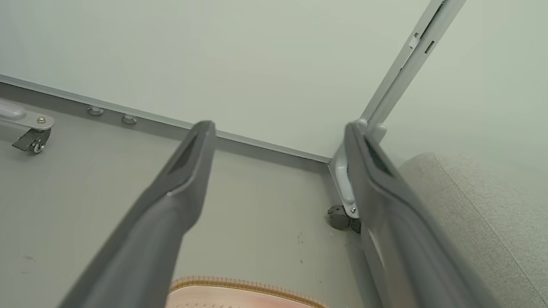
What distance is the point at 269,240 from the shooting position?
76.4cm

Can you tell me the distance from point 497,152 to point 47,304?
1.20m

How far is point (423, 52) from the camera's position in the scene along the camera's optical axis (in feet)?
2.59

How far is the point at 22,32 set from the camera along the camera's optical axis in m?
0.65

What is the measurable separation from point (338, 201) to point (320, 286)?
29.3 cm

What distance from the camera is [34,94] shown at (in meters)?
0.81

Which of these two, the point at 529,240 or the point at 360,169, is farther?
the point at 529,240

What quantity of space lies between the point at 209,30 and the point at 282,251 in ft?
1.71

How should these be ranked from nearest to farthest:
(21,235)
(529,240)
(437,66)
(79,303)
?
(79,303)
(529,240)
(21,235)
(437,66)

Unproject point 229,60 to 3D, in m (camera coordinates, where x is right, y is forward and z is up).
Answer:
(-0.104, 0.743, 0.221)

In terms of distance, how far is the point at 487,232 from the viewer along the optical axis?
0.52m

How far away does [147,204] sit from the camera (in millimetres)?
77

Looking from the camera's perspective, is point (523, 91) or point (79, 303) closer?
point (79, 303)

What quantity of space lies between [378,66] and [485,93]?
1.108ft

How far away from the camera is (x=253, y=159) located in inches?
37.61

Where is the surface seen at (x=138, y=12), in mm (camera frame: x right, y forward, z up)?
(-286, 652, 298)

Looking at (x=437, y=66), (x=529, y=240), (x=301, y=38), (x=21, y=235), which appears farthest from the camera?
(x=437, y=66)

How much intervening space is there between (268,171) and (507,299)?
1.996ft

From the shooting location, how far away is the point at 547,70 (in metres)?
0.85

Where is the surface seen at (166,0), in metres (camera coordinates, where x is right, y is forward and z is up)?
(-0.224, 0.643, 0.319)

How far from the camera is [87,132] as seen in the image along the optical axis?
79.0 centimetres

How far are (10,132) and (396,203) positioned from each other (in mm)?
856

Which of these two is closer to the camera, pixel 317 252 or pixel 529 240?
pixel 529 240
